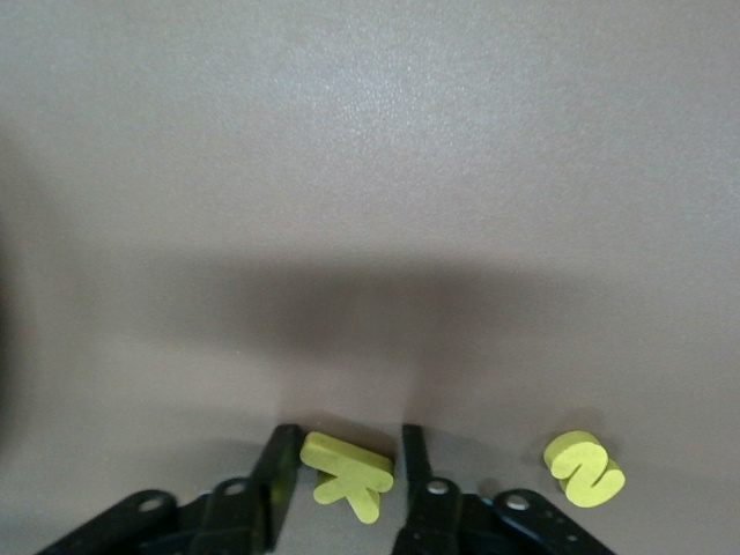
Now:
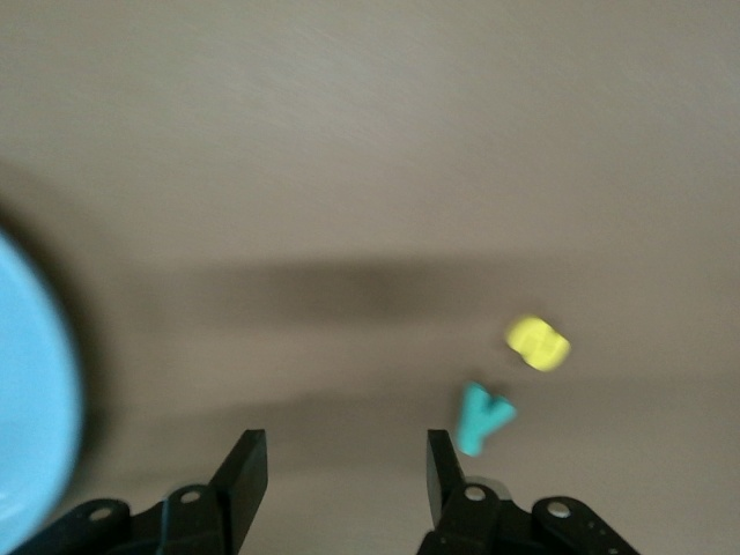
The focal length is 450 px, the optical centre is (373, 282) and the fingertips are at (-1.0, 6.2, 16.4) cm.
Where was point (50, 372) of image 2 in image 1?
out of view
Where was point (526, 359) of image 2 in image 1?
[563, 486]
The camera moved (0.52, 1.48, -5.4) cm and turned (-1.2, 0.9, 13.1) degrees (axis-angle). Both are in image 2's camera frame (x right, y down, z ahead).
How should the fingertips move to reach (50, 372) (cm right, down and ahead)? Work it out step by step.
Same point in image 1: out of view, so can't triangulate
Depth ≈ 17.6 cm
Right of the camera ≈ -12.8 cm
Down from the camera ≈ 3.6 cm
Offset = (right, down, depth) - fingertips = (-12.8, 3.6, 17.6) - (-1.0, 6.2, 16.4) = (-11.8, -2.6, 1.2) cm
Between the fingers? no
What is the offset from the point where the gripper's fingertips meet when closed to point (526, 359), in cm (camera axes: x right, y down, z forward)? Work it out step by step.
Same point in image 1: (563, 486)
Lens distortion: small
Corrected for the turn = (563, 486) rotated by (1.2, -0.9, -13.1) degrees = (593, 427)
Disparity in y = 427 - 359 = 68 px
Pixels from centre = 427 - 282 = 145 px
Depth = (focal length · move down - pixels from centre · move ahead) / disparity = (450 · 1.48 - 145 · (-5.4)) / 68 = (666 - (-783)) / 68 = 1449 / 68 = 21.3 cm
Right of the camera = (x - centre x) · depth / focal length = (526 - 373) · 21.3 / 450 = 7.2 cm
Down from the camera = (y - centre y) · depth / focal length = (359 - 282) · 21.3 / 450 = 3.6 cm
Offset = (right, down, depth) - fingertips = (7.2, 3.6, 21.3) - (-1.0, 6.2, 16.4) = (8.2, -2.6, 4.9) cm
Between the fingers? no
